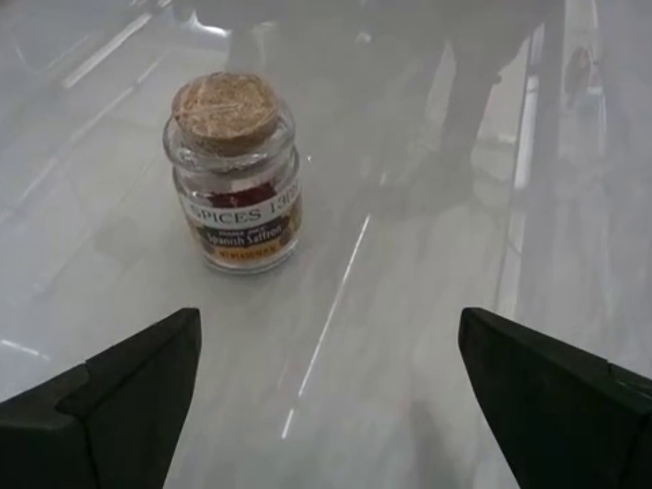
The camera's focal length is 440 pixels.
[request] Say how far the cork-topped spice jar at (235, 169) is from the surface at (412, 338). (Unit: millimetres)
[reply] about 79 mm
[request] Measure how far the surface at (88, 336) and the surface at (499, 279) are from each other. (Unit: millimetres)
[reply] about 145 mm
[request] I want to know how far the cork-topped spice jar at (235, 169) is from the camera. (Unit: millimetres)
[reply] about 119 mm
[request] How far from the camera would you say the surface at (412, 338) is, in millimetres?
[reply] about 146 mm
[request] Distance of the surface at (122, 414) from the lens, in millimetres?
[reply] about 66 mm
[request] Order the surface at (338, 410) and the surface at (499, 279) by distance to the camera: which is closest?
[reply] the surface at (338, 410)
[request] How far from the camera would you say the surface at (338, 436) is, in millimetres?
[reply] about 126 mm
